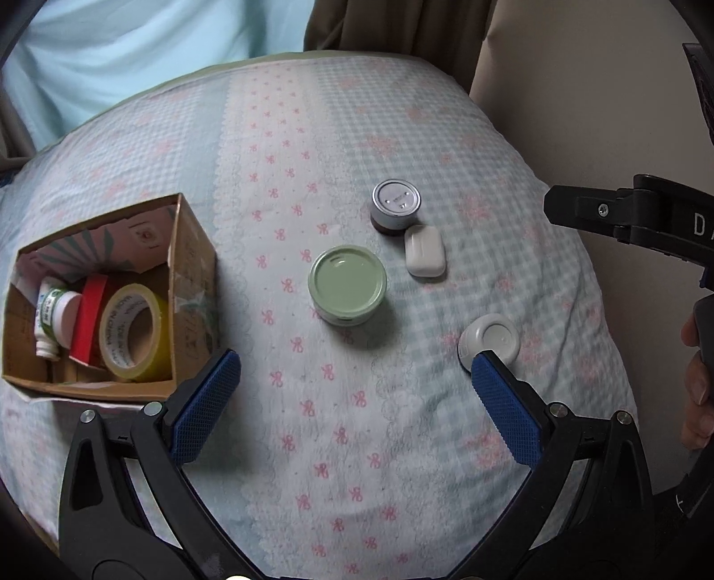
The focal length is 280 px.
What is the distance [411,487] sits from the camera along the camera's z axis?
0.615 feet

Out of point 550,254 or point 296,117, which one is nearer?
point 550,254

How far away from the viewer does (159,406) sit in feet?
0.214

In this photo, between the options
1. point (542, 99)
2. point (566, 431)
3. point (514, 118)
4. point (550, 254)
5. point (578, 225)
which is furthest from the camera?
point (514, 118)

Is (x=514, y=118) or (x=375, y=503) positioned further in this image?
(x=514, y=118)

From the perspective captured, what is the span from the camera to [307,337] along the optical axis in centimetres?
25.1

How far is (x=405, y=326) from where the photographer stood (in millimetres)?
262

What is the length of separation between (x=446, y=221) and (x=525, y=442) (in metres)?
0.286

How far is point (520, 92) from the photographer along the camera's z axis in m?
0.491

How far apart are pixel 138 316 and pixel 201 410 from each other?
248 mm

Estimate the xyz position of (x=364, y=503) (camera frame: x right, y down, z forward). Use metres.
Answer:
(0.007, 0.202, 0.179)

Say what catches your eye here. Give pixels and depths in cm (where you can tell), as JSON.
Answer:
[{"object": "silver-topped can", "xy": [396, 206], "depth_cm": 27.8}, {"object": "tape roll", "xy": [129, 335], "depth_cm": 22.2}, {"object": "cardboard box", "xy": [192, 285], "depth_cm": 19.5}, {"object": "green-lidded jar", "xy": [347, 283], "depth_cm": 23.7}, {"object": "white earbud case", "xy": [425, 255], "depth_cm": 28.0}, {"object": "red box", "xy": [89, 322]}]

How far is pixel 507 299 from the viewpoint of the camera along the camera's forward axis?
278 millimetres

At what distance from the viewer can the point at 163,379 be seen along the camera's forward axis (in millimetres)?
201

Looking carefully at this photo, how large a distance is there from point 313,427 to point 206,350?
114mm

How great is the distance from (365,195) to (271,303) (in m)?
0.169

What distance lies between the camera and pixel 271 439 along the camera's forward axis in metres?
0.202

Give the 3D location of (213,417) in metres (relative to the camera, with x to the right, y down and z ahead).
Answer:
(-0.054, 0.055, 0.083)
